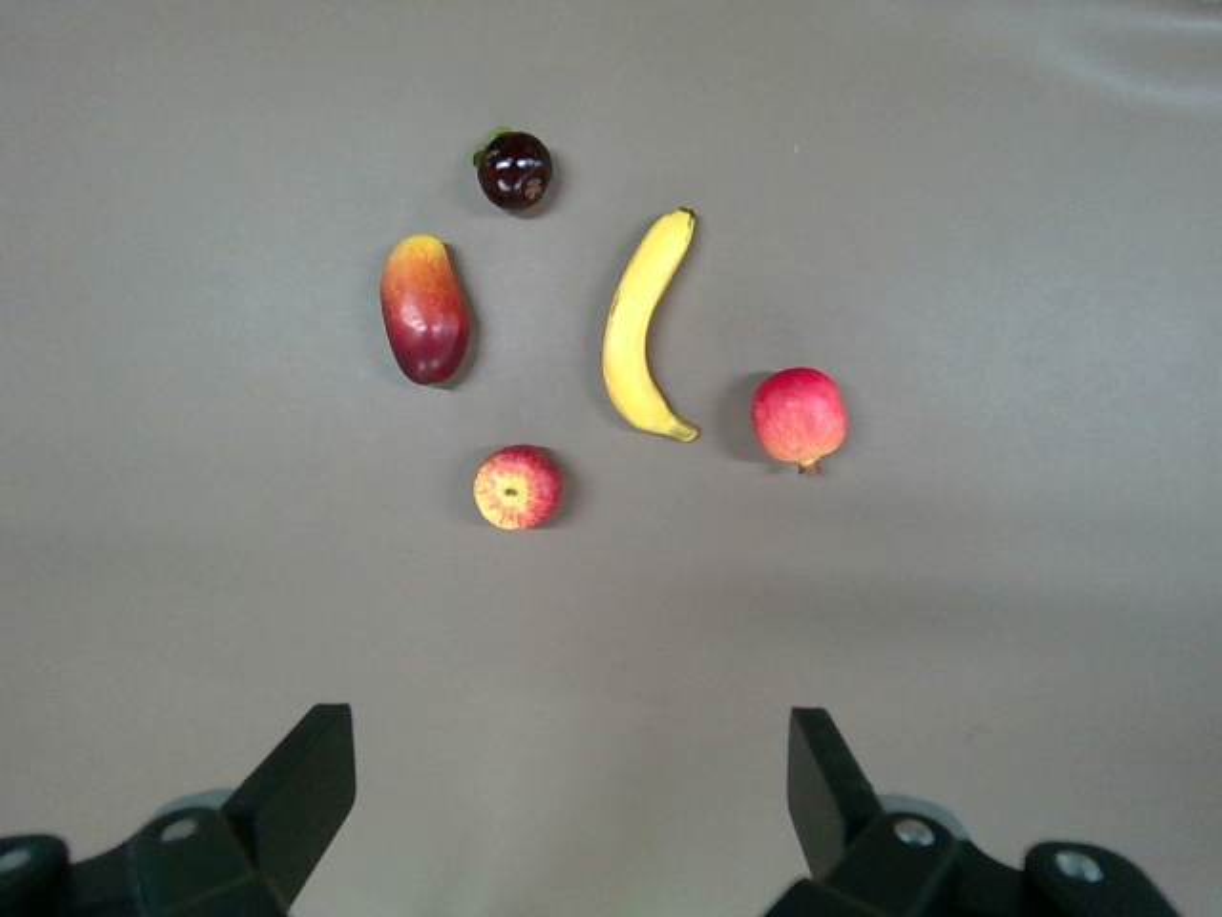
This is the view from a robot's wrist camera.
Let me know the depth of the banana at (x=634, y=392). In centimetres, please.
Roughly 61.3 centimetres from the viewpoint.
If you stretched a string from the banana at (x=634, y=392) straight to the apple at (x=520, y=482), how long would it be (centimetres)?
It's about 12.0 centimetres.
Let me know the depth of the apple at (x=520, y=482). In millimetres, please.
Estimated at 590 millimetres.
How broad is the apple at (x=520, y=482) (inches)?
Around 2.8 inches, I'd say.
